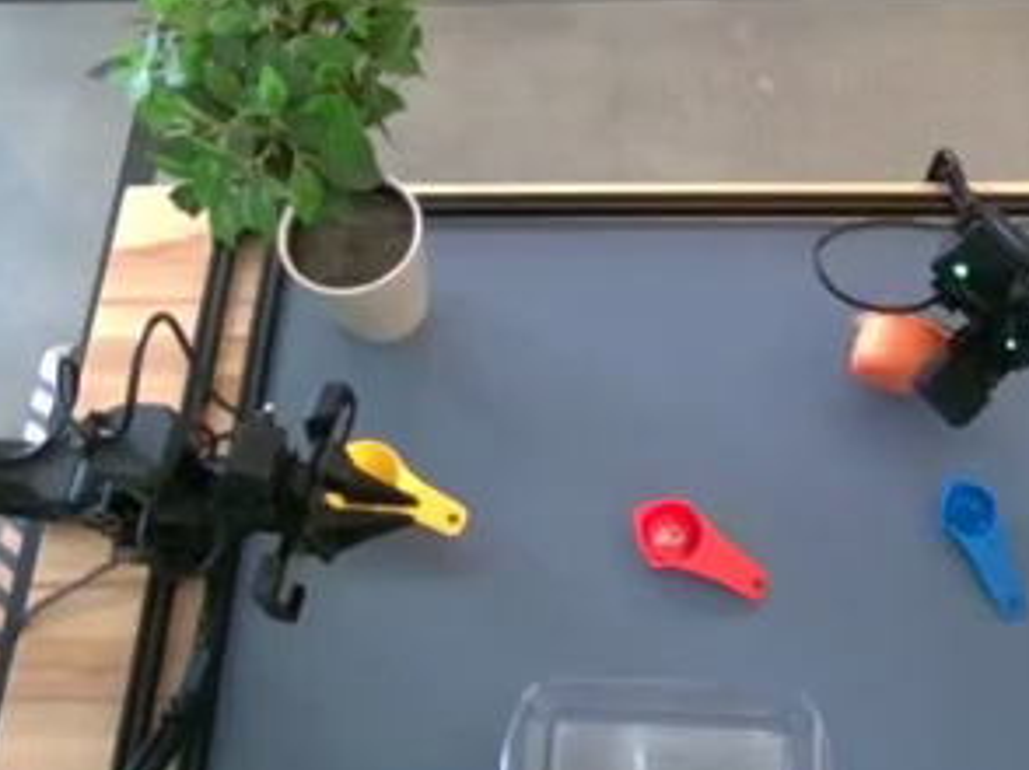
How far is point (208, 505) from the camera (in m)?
0.842
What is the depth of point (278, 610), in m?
0.800
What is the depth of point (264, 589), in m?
0.789
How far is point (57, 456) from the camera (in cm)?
86.6
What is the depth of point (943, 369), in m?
0.941
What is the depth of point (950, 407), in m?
0.941
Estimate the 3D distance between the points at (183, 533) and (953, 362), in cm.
65.8
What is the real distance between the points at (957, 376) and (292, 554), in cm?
55.3
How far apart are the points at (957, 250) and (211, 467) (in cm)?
59.3
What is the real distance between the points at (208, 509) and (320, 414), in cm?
10.7
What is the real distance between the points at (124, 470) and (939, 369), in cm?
63.3
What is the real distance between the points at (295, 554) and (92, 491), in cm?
16.8
